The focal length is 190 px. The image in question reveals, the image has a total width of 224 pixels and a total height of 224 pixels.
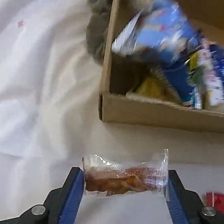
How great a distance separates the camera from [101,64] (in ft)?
0.786

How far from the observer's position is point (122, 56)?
12.7 cm

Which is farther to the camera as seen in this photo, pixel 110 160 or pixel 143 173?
pixel 110 160

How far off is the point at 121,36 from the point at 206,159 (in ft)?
0.516

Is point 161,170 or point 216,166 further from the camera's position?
point 216,166

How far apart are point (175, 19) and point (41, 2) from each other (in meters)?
0.260

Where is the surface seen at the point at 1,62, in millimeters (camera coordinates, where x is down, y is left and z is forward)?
(-72, 155, 232)

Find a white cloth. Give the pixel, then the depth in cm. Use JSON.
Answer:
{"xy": [12, 80], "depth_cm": 21.9}

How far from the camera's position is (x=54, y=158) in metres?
0.181

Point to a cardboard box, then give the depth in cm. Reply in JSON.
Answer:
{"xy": [203, 115], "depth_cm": 12.7}

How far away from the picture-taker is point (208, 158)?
0.192 m

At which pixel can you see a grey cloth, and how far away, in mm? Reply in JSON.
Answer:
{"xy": [98, 18], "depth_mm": 262}

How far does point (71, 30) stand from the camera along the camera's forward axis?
0.262 meters

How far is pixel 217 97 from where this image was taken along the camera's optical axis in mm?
171

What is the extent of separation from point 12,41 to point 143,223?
28.9cm

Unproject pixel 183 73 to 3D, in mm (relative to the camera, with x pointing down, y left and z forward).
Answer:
(-32, -58, 148)

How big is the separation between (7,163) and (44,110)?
0.239ft

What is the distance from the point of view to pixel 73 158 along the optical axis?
183 millimetres

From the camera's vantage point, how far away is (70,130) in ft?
0.650

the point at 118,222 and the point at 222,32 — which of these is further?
the point at 222,32
